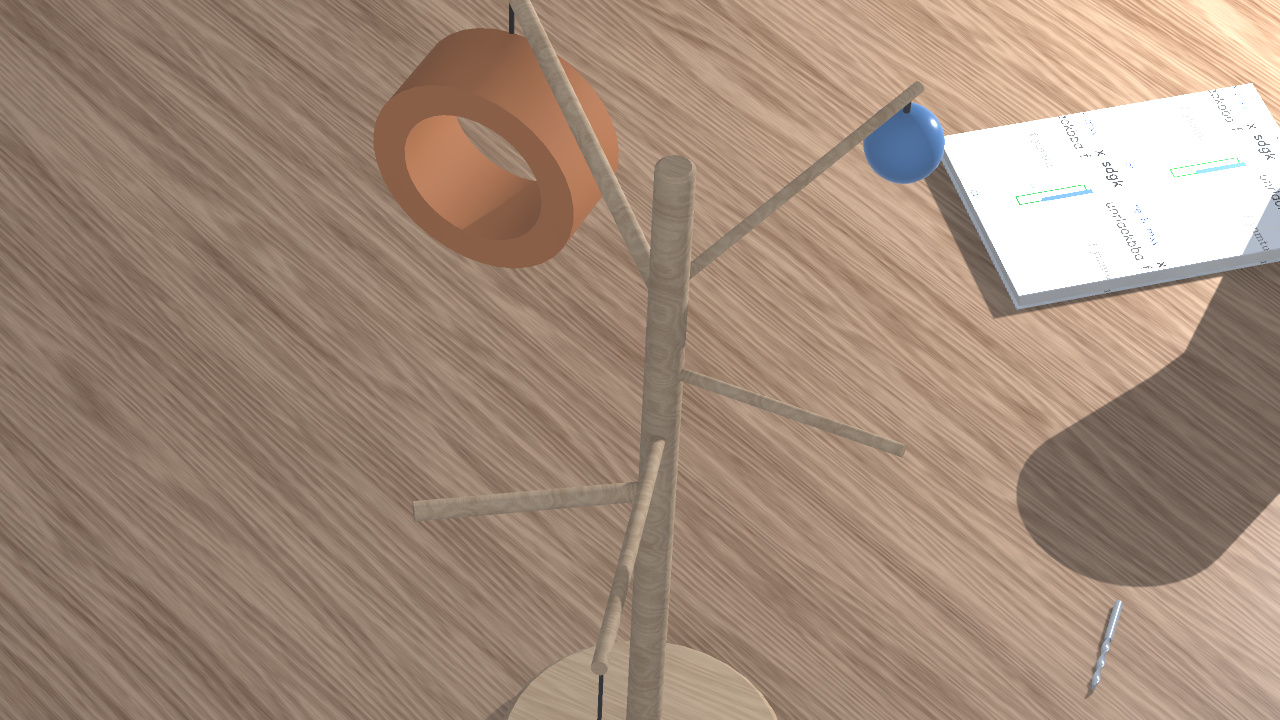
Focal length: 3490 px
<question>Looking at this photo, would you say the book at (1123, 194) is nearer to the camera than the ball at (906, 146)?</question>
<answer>No.</answer>
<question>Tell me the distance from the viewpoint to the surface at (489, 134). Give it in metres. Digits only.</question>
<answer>2.21</answer>
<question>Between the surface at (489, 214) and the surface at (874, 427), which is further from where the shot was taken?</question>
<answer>surface at (874, 427)</answer>
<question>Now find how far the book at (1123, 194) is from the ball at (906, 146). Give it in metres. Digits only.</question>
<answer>0.53</answer>
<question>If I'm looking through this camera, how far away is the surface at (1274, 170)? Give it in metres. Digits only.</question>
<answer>2.20</answer>
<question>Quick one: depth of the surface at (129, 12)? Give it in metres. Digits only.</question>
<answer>2.28</answer>
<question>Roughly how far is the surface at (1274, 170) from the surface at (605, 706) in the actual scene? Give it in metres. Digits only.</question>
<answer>0.61</answer>
